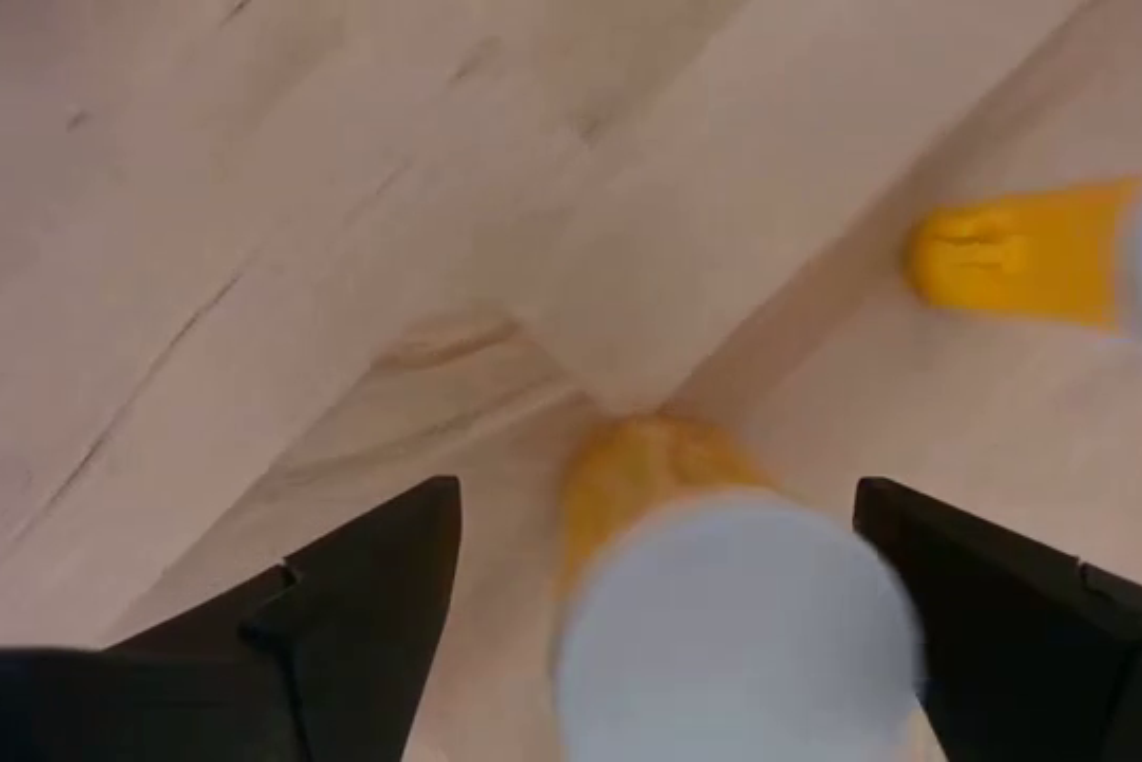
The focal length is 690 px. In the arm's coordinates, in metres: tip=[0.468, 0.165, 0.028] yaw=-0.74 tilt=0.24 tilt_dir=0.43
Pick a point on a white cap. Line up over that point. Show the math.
White cap: pixel (741, 644)
Spot straight below the gripper: (669, 504)
Error right in the image ≈ 0.003 m
Error up in the image ≈ -0.007 m
Image right, in the arm's axes = (cos(yaw), sin(yaw)) = (cos(-0.74), sin(-0.74)) = (0.738, -0.674)
Image up, in the arm's axes = (-sin(yaw), cos(yaw)) = (0.674, 0.738)
Move = error right × image right + error up × image up = 0.003 × (0.738, -0.674) + (-0.007) × (0.674, 0.738) = (-0.003, -0.007) m
New position = tip + move = (0.468, 0.165) + (-0.003, -0.007) = (0.465, 0.158) m
Distance to move = √((-0.003)² + (-0.007)²) = 0.008 m
Already lined up (within 0.02 m)? 0.008 < 0.02, so yes
